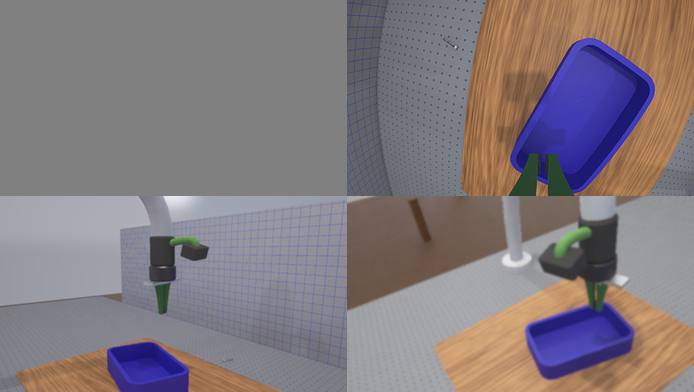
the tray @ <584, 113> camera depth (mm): 241
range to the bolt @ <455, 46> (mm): 245
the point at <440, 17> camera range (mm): 245
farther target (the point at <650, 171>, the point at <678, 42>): point at <650, 171>
